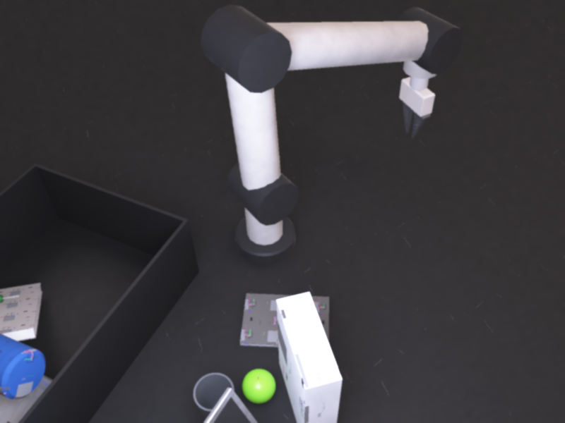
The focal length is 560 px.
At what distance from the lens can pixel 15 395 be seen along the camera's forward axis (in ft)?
2.889

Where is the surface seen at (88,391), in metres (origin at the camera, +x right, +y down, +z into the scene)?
(-0.336, 0.313, 0.967)

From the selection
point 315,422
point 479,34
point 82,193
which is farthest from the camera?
point 479,34

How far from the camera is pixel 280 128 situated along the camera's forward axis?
1573mm

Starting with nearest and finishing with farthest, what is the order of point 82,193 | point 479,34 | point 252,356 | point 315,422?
1. point 315,422
2. point 252,356
3. point 82,193
4. point 479,34

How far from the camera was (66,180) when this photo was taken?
1205mm

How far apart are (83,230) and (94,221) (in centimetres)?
6.1

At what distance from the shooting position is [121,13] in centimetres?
206.0

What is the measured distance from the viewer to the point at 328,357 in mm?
843

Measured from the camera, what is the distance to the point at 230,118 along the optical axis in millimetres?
1609

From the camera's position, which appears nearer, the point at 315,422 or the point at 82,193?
the point at 315,422

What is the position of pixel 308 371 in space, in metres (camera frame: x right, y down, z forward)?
(0.038, 0.237, 0.828)

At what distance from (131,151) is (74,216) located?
28.6 centimetres

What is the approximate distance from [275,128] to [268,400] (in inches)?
19.49

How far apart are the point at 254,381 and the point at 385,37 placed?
0.686m

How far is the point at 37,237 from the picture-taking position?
1.301m

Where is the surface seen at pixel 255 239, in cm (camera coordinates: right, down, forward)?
(-6.0, 6.1, 122.8)

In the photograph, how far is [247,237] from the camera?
4.100 feet

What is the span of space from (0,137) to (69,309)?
67.5 cm

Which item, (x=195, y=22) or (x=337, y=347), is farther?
(x=195, y=22)

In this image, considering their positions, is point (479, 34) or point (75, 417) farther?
point (479, 34)

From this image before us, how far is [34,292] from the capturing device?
1129mm

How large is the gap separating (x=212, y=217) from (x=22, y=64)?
97.9cm
